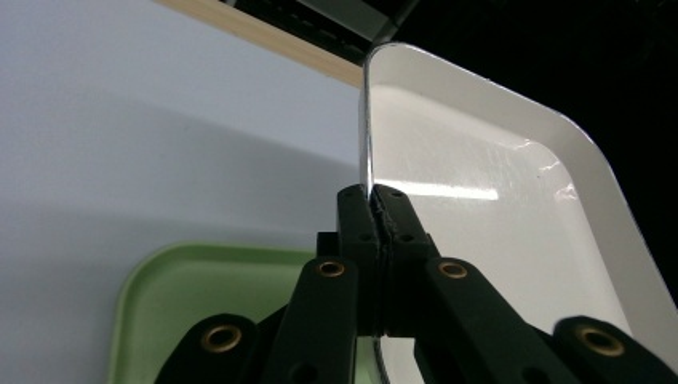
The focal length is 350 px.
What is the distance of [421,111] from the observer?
0.190 metres

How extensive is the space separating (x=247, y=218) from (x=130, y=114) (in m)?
0.103

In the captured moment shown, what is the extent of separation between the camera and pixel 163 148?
0.228m

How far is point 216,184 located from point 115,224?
0.218 ft

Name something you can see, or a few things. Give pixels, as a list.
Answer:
- dish (480, 200)

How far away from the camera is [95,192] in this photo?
187mm

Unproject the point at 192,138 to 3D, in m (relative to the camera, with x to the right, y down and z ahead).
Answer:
(-0.104, -0.038, 0.246)

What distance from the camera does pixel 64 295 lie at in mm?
154

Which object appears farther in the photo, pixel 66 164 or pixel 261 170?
pixel 261 170

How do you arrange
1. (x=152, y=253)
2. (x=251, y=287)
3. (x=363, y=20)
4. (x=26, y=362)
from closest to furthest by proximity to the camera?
(x=26, y=362)
(x=152, y=253)
(x=251, y=287)
(x=363, y=20)

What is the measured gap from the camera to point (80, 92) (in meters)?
0.217

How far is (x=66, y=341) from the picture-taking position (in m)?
0.146

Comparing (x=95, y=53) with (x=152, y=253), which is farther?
(x=95, y=53)

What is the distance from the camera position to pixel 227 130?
269 mm

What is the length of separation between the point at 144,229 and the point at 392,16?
170.6cm

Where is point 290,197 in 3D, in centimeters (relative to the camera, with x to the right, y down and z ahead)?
(-3.7, 0.4, 26.6)

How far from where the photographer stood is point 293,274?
221 mm

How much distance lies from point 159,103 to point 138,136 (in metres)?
0.038
